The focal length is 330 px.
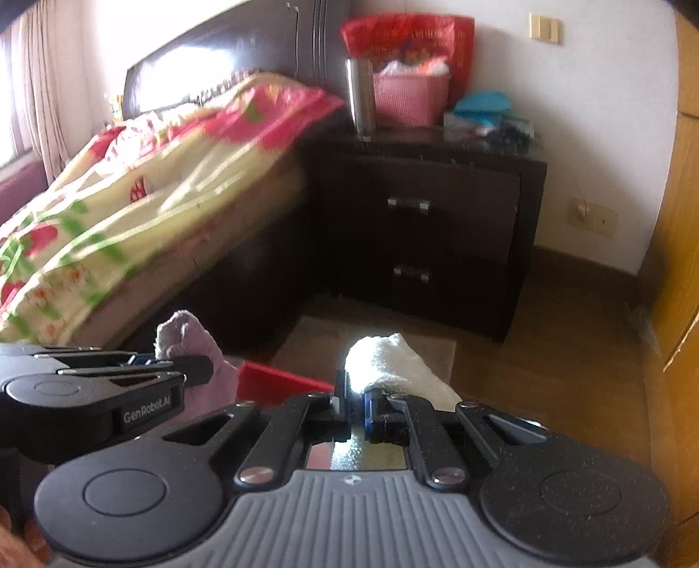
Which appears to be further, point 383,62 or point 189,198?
point 383,62

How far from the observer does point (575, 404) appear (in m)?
0.618

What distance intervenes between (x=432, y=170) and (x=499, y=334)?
44.0 centimetres

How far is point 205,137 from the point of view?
66.0cm

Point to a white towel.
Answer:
(389, 360)

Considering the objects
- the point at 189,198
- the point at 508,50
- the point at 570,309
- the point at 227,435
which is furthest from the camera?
the point at 570,309

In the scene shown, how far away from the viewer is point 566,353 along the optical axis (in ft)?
2.423

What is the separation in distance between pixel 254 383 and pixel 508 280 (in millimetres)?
560

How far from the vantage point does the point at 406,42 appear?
694 millimetres

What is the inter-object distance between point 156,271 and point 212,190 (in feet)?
0.625

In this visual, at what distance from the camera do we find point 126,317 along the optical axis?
43.6cm

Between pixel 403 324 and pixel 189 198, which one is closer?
pixel 189 198

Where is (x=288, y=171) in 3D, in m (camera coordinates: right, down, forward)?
(-0.148, -0.308, 0.704)

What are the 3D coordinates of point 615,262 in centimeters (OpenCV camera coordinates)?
(87.8, -13.7, 81.6)

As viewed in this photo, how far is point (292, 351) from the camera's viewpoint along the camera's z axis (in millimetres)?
508

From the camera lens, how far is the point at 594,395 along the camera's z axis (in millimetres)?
624

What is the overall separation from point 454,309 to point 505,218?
289 millimetres

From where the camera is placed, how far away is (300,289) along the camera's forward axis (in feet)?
2.935
